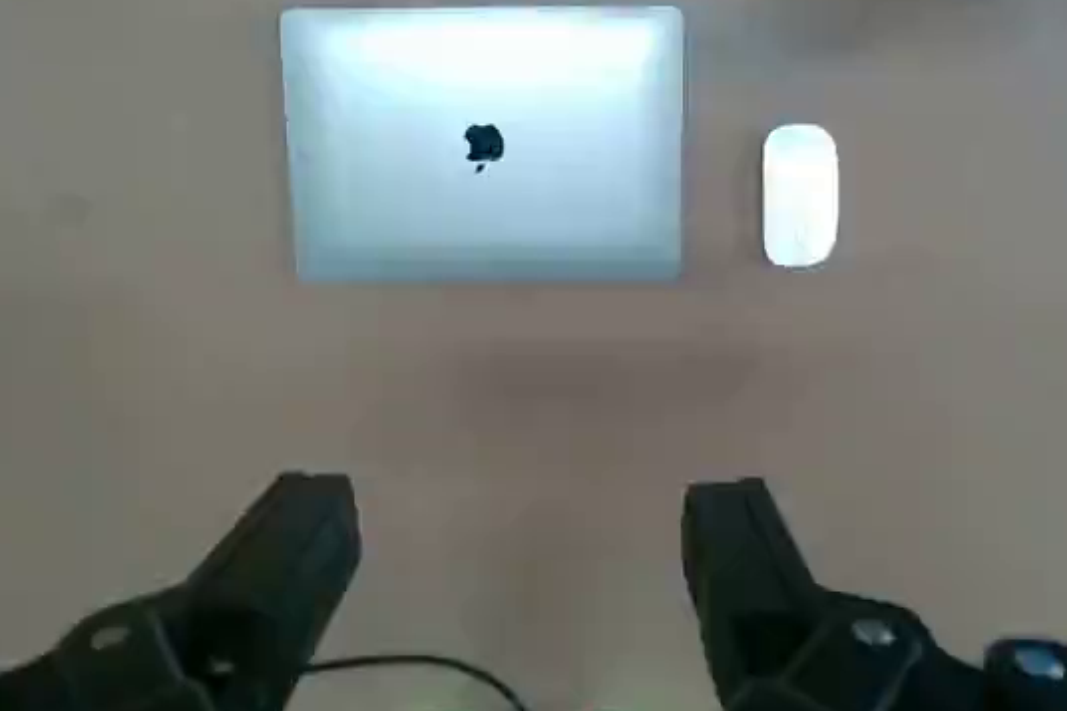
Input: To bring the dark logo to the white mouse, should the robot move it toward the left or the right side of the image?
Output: right
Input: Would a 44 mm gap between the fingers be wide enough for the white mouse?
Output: No.
